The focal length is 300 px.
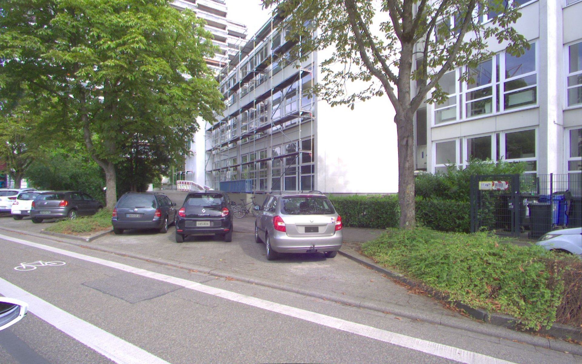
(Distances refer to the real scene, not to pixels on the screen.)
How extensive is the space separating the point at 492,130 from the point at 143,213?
15984mm

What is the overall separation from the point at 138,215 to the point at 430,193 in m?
10.3

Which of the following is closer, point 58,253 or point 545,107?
point 58,253

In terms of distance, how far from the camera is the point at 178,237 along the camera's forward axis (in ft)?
28.6

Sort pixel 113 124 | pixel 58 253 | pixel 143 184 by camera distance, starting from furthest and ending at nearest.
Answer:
pixel 143 184
pixel 113 124
pixel 58 253

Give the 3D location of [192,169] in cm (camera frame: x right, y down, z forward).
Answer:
(-1058, -188, 3201)

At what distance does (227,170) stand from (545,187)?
2308 centimetres

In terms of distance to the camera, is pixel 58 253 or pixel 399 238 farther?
pixel 58 253

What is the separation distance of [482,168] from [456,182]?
186cm

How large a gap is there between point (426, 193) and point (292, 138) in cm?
866

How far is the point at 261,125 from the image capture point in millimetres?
21315

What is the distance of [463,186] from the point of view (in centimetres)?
1061

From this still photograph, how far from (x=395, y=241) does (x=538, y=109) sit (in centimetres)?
1176

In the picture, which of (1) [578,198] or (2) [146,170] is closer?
(1) [578,198]

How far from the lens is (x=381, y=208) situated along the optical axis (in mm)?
11142

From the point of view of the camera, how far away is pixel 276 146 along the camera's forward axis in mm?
19370

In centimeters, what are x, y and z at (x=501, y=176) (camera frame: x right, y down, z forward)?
(769, -41, 1090)

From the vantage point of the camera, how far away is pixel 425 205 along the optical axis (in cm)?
1050

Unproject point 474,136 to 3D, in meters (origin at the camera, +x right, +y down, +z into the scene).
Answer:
(9.53, -2.53, 15.50)

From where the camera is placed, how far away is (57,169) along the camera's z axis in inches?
1097

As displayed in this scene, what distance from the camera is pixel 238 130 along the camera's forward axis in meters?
25.0

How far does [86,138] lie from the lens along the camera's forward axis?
13.6 meters

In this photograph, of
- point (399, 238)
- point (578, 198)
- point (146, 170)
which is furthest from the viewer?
point (146, 170)
